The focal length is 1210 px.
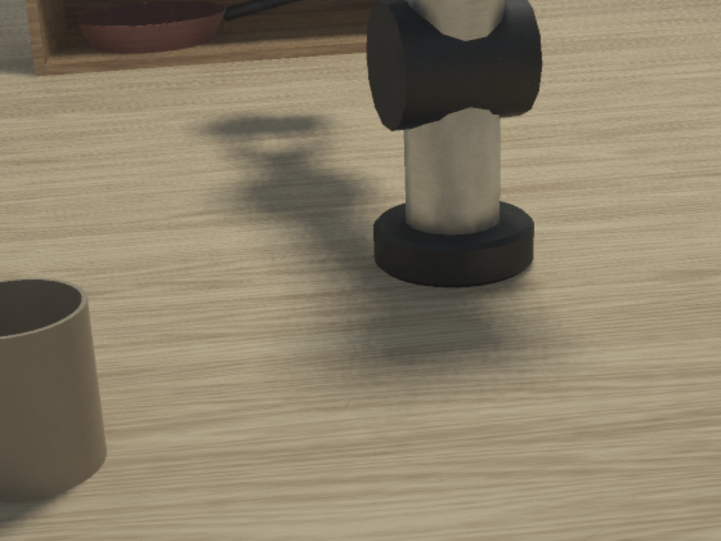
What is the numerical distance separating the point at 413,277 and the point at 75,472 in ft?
1.15

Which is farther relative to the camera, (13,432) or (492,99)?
(492,99)

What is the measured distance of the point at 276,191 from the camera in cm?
119.0

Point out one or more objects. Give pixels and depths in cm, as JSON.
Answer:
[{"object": "mug", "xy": [12, 387], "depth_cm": 64.2}]

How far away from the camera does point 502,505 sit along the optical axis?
2.131 feet

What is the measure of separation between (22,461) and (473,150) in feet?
1.41

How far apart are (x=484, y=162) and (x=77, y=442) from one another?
0.41m

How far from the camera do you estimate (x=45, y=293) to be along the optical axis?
0.71 meters

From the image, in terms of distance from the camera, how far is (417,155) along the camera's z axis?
3.075 feet

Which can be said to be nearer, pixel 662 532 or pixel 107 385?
pixel 662 532

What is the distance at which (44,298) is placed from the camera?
714 millimetres

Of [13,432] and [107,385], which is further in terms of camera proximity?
[107,385]

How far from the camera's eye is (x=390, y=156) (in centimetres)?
128.9

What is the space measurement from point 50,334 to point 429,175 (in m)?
0.38

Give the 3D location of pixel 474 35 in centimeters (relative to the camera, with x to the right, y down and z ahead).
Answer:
(8.3, -17.1, 88.6)

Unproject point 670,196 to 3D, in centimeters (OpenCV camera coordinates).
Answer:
(28.3, -6.8, 112.6)

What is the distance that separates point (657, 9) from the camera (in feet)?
6.74

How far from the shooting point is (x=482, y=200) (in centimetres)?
94.4
